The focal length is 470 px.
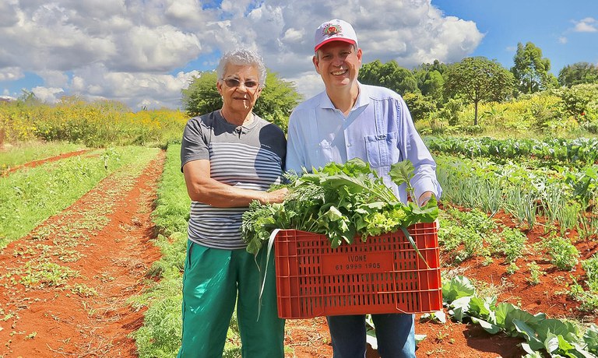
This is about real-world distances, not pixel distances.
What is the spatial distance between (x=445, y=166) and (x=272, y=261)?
19.8 feet

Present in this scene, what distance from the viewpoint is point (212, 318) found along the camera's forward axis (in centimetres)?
246

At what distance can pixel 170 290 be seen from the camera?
15.3 ft

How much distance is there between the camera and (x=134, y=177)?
13531mm

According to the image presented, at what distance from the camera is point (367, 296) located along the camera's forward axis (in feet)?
6.21

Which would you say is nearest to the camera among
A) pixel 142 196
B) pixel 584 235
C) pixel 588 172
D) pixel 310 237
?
pixel 310 237

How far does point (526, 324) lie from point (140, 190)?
1040 cm

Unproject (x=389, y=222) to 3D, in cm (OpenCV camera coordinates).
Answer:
(35, 17, 180)

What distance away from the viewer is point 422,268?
190 centimetres

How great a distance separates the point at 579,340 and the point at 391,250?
198 centimetres

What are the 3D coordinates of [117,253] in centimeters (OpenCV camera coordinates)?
(-273, 112, 709)

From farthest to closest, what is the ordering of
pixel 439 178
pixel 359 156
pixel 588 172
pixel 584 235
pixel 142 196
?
pixel 142 196
pixel 439 178
pixel 588 172
pixel 584 235
pixel 359 156

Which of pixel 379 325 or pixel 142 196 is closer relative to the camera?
pixel 379 325

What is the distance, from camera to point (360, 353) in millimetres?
2252

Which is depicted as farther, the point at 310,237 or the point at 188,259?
the point at 188,259

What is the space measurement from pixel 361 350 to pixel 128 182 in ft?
37.3

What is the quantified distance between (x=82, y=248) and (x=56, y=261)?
591 millimetres

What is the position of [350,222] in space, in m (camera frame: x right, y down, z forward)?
(0.20, 0.17, 1.82)

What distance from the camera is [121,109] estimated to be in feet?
91.6

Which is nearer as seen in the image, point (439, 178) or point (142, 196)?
point (439, 178)

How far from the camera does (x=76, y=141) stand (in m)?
22.8

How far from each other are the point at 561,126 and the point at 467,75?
8890 millimetres

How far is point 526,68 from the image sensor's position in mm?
49844
